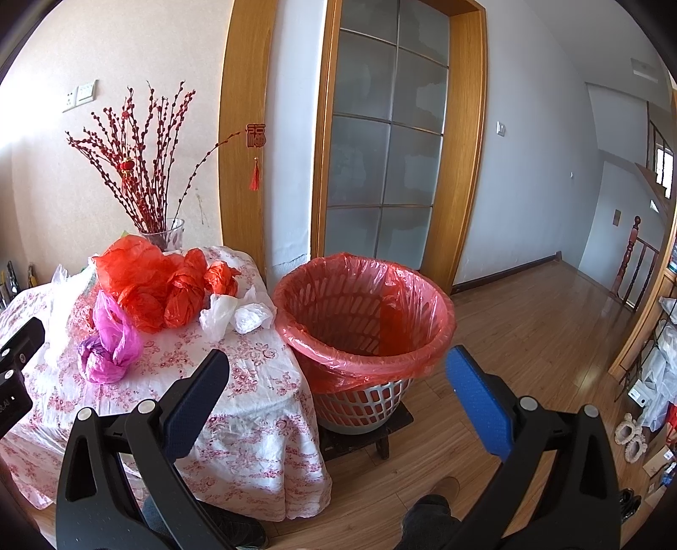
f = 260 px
(1) Camera-to-spot at pixel (205, 192) range?
Solution: 817 mm
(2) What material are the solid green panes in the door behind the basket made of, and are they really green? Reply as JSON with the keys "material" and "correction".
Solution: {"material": "frosted-looking glass", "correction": "The panes are not green; they look grey."}
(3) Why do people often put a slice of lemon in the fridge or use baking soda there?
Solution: They do it to help reduce unpleasant smells.
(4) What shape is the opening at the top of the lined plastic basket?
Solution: The opening is round.
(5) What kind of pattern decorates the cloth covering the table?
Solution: The cloth has a reddish-pink floral pattern on a pale background.
